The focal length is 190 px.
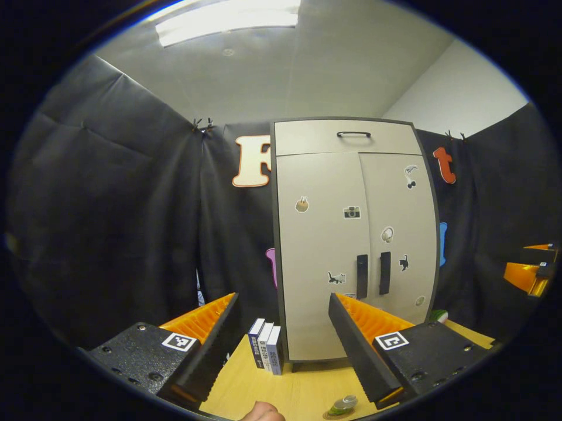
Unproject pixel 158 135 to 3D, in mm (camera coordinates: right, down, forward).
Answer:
(-490, -342, 571)

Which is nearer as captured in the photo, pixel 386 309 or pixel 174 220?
pixel 386 309

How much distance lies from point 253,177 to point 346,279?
2.116 ft

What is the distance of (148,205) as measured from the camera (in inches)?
20.62

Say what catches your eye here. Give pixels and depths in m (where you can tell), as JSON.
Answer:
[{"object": "tall pale-grey cabinet", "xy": [353, 233], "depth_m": 0.465}, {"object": "round brown coaster", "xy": [334, 413]}, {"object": "light wooden table", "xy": [285, 391]}]

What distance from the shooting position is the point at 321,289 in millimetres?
445

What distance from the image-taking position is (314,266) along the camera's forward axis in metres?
0.46

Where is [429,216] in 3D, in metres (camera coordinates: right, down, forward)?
(0.460, 0.017, 0.444)

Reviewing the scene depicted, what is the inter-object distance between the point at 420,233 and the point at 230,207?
0.78m

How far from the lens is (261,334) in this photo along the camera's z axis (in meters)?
0.52

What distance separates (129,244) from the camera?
41.6 centimetres

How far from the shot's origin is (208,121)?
0.97m

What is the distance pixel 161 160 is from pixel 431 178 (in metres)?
0.98

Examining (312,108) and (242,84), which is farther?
(312,108)

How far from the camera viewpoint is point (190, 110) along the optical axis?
202.7cm

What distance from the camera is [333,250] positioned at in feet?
1.51

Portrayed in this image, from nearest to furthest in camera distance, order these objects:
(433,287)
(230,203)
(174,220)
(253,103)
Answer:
1. (433,287)
2. (174,220)
3. (230,203)
4. (253,103)

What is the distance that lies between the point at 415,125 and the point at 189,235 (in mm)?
2373
